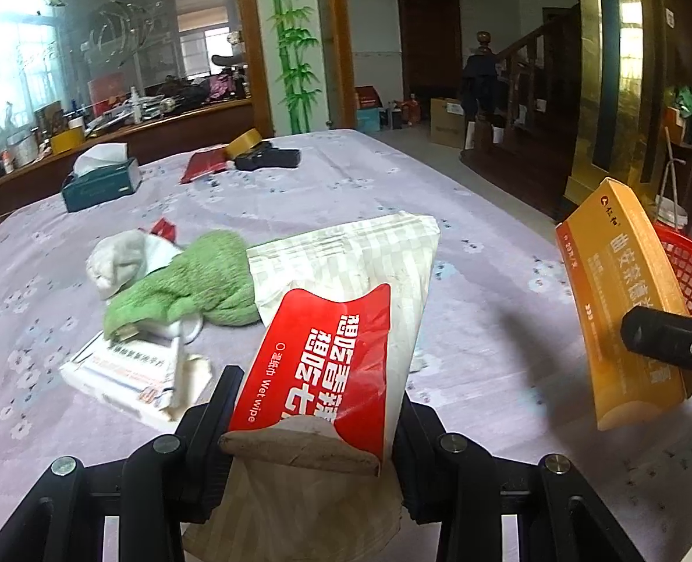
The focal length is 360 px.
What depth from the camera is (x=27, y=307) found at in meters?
0.280

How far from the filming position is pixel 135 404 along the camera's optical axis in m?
0.179

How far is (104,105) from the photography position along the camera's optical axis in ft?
2.729

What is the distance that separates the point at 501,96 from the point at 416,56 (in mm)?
2021

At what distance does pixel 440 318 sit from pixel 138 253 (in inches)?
9.85

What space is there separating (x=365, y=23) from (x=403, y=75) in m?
0.876

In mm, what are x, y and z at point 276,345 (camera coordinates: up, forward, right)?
(-19, 101, -20)

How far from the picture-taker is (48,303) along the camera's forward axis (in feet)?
0.936

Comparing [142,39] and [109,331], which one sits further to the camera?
[142,39]

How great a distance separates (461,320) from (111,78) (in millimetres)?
1173

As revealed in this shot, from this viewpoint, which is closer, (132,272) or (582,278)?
(582,278)

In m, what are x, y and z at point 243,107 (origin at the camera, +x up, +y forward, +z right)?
(0.485, 0.883, -0.275)

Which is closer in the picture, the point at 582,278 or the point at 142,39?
the point at 582,278

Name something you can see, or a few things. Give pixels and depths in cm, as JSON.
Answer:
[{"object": "tape roll", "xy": [242, 139], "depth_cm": 61.9}, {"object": "white booklet", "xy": [126, 372], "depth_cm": 19.9}, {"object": "lilac flowered tablecloth", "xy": [458, 256], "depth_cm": 31.5}, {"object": "grey-white rag", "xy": [120, 256], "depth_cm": 25.0}, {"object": "teal tissue box", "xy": [100, 183], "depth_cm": 51.2}, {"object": "green towel", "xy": [190, 279], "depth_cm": 22.2}]

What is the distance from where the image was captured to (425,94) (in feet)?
14.065

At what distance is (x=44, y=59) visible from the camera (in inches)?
26.42

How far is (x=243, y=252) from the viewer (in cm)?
23.5

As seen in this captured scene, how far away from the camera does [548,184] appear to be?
2178mm
